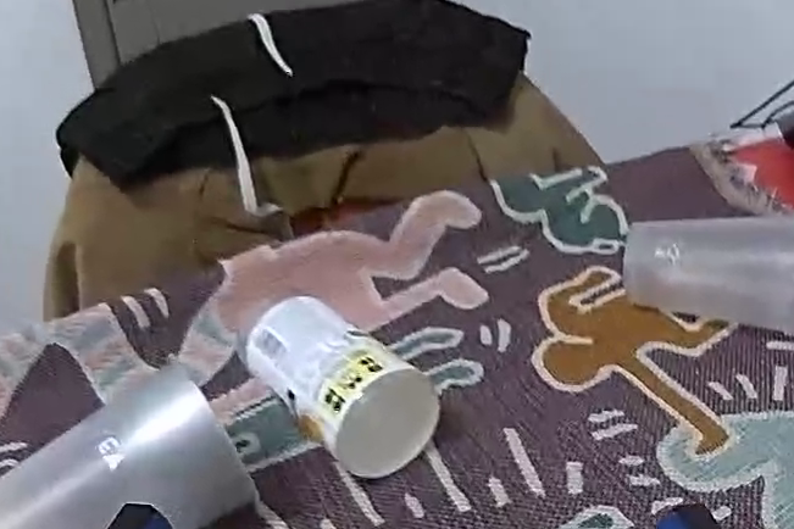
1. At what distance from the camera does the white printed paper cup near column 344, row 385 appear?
approx. 365 mm
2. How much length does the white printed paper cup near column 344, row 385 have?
approx. 119 mm
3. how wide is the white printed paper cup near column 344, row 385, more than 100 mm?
no
